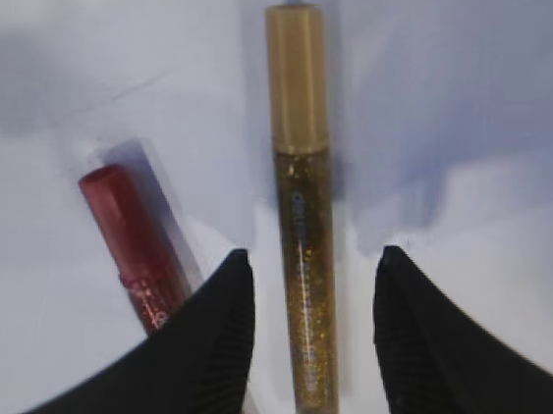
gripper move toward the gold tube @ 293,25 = 0.4 cm to the left / 5.7 cm up / 0.4 cm forward
